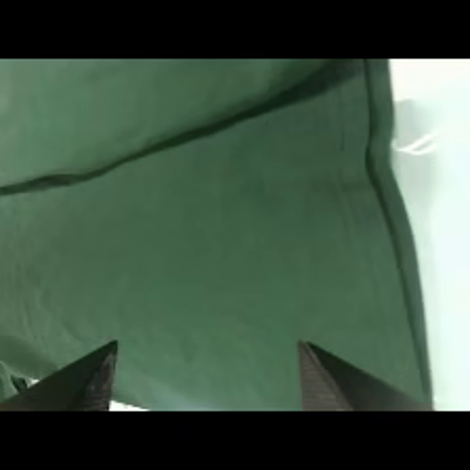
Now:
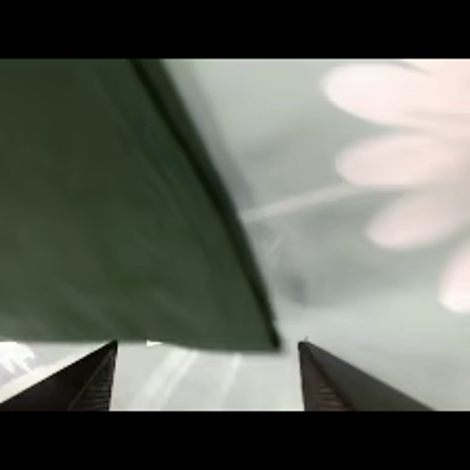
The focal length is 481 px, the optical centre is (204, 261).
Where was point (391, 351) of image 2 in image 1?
out of view
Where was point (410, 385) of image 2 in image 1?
out of view
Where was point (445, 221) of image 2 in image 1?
out of view
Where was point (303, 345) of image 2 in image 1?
on the gripper
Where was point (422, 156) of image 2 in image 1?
out of view
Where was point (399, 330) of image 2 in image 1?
out of view
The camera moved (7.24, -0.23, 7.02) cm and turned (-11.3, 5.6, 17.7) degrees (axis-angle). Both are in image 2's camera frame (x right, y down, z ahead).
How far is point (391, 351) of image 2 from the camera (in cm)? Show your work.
In image 1: out of view, so can't triangulate
Estimated depth ≈ 18.1 cm
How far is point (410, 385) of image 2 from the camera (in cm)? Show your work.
In image 1: out of view, so can't triangulate
Estimated depth ≈ 18.5 cm
